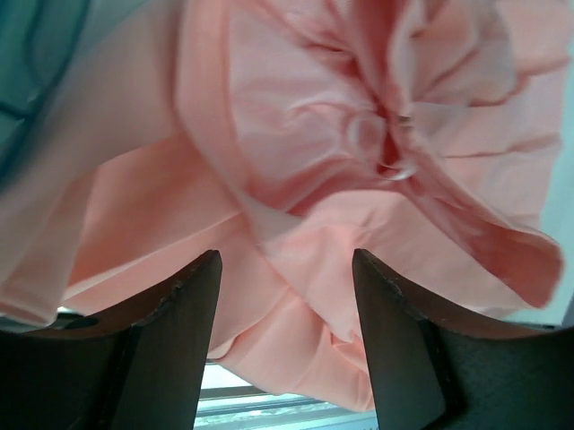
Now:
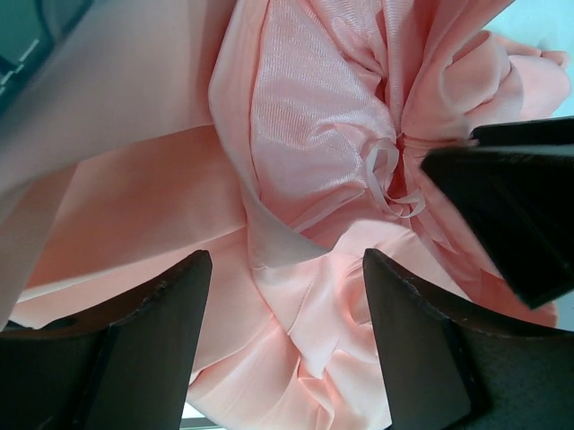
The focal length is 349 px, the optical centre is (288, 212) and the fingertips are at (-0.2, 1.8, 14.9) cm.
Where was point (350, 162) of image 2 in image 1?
[330, 138]
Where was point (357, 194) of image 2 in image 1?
[343, 166]
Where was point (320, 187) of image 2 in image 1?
[305, 165]
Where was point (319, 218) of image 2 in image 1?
[307, 193]
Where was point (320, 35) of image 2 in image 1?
[278, 33]
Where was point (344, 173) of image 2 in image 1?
[326, 149]
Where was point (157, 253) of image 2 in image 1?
[173, 241]
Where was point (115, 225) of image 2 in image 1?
[137, 225]
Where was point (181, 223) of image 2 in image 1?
[188, 215]
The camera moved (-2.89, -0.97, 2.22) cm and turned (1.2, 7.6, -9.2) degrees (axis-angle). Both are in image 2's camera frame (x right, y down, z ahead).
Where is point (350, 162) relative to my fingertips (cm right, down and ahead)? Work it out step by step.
Match in image 1: (330, 138)
Lens distortion: small
Without the rotation = (330, 138) rotated by (-1.2, -7.6, 9.2) degrees = (294, 150)
Shift in x = 294 − 350 = -56 px
Pixels from centre = 294 − 288 = 6 px
Depth = (focal length × move right − pixels from centre × move ahead) ÷ shift = (349 × (-2.89) − 6 × 2.22) ÷ (-56) = (-1008.61 − 13.32) ÷ (-56) = -1021.93 ÷ (-56) = 18.2 cm
Right of the camera = (x − centre x) × depth ÷ focal length = (350 − 288) × 18.2 ÷ 349 = 3.2 cm
Down from the camera = (y − centre y) × depth ÷ focal length = (162 − 212) × 18.2 ÷ 349 = -2.6 cm
From the fingertips = (right, down, depth) − fingertips = (3.2, -2.6, 18.2) − (-0.2, 1.8, 14.9) = (3.4, -4.4, 3.3) cm
Between the fingers? no
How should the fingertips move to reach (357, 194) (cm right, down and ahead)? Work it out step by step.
Match in image 1: (343, 166)
Lens distortion: small
Without the rotation = (343, 166) rotated by (-1.2, -7.6, 9.2) degrees = (302, 180)
Shift in x = 302 − 357 = -55 px
Pixels from centre = 302 − 288 = 14 px
Depth = (focal length × move right − pixels from centre × move ahead) ÷ shift = (349 × (-2.89) − 14 × 2.22) ÷ (-55) = (-1008.61 − 31.08) ÷ (-55) = -1039.69 ÷ (-55) = 18.9 cm
Right of the camera = (x − centre x) × depth ÷ focal length = (357 − 288) × 18.9 ÷ 349 = 3.7 cm
Down from the camera = (y − centre y) × depth ÷ focal length = (194 − 212) × 18.9 ÷ 349 = -1.0 cm
From the fingertips = (right, down, depth) − fingertips = (3.7, -1.0, 18.9) − (-0.2, 1.8, 14.9) = (3.9, -2.8, 4.0) cm
Between the fingers? no
